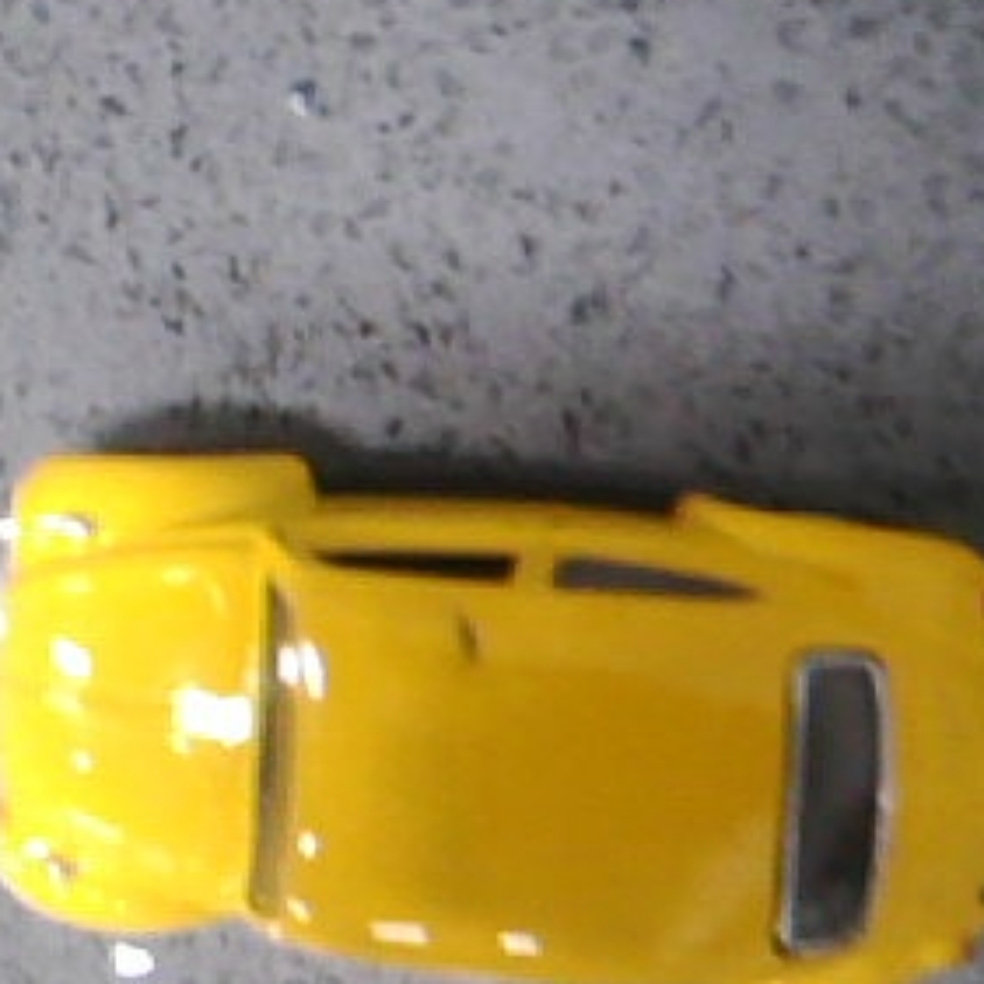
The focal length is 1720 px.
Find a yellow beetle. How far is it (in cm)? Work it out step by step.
Position in the image: (702, 747)
Edge pixels: (486, 970), (533, 507)
Span in pixels = sqrt((533 - 486)**2 + (970 - 507)**2) = 465 px
Actual span ~ 4.3 cm
Distance = focal length * actual span / span in pixels = 1720 * 4.3 / 465 = 15.9 cm
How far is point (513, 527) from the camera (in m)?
0.163
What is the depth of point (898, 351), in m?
0.181
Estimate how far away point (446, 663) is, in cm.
15.0
